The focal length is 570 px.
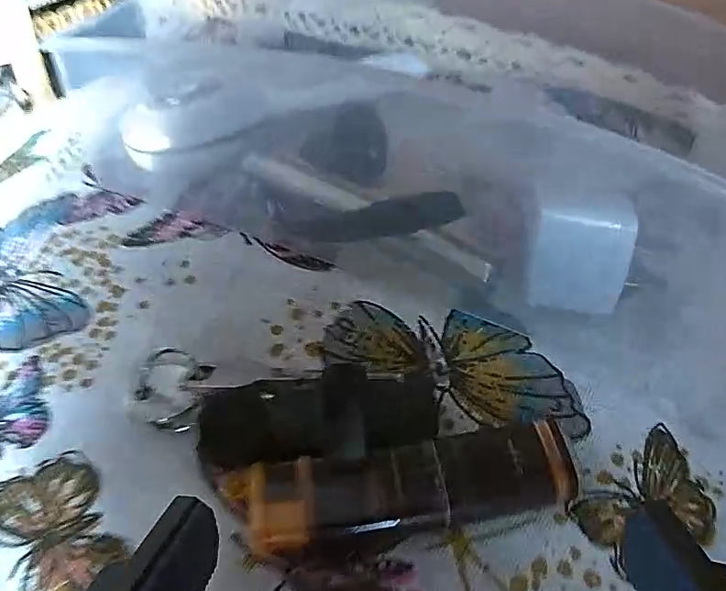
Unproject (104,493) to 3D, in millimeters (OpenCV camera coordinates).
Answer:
(-69, 49, 132)

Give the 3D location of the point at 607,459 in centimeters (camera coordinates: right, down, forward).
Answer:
(6.3, 4.2, 13.3)

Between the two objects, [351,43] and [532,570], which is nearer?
[532,570]

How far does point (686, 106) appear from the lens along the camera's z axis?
0.257 m

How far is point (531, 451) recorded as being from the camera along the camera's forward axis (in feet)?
0.418

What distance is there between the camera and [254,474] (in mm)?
126

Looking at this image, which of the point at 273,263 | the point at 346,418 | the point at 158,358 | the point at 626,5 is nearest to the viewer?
the point at 346,418

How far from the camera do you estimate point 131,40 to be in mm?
159

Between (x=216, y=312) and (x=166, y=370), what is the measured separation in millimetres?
25

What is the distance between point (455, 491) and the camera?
12.2 cm

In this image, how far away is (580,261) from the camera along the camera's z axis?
13.3cm

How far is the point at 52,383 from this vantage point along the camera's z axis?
15.8cm

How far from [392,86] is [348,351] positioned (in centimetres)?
7.5

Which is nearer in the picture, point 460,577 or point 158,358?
point 460,577

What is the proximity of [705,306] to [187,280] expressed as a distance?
0.511ft

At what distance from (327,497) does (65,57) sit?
0.179 meters

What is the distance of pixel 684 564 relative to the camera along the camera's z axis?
0.074 m

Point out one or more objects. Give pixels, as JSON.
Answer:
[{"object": "key ring", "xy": [170, 391]}]
